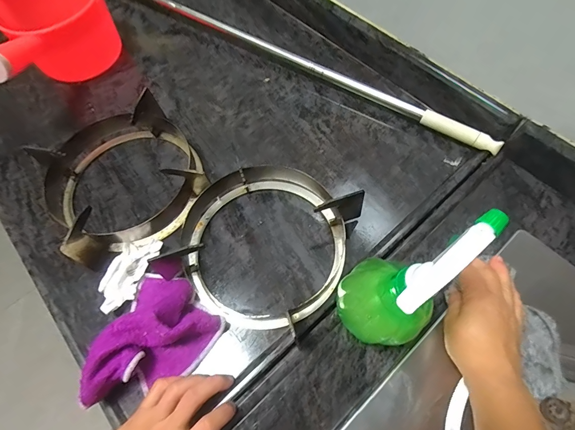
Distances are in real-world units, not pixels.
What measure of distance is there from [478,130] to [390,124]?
0.403 feet

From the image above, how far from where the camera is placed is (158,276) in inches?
16.57

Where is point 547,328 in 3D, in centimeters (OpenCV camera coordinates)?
(26.8, 11.7, 34.0)

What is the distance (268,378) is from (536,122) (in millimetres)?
460

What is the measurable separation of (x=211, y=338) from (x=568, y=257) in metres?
0.445

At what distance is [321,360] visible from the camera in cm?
36.7

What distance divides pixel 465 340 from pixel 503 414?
6.5cm

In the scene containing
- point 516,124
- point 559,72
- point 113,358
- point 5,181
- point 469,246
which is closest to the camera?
point 469,246

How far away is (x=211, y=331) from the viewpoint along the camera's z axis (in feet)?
1.223

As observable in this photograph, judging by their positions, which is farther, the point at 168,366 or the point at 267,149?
the point at 267,149

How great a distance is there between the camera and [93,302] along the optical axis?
1.316ft

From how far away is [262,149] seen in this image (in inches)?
19.57

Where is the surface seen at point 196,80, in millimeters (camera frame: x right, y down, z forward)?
(-158, -233, 571)

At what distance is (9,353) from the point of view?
1199 millimetres

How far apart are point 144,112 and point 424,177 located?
1.346 feet

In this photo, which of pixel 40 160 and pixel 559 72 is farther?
pixel 40 160

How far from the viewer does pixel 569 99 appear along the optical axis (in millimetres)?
394

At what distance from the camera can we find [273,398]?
35.4 centimetres

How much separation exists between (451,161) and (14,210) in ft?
2.054

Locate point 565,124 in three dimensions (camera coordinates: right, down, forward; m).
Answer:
(0.343, -0.112, 0.407)

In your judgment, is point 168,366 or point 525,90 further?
point 525,90

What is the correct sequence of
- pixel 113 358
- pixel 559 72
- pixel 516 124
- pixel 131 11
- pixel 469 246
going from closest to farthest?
pixel 469 246 → pixel 113 358 → pixel 559 72 → pixel 516 124 → pixel 131 11

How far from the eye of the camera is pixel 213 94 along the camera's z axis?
1.800 feet
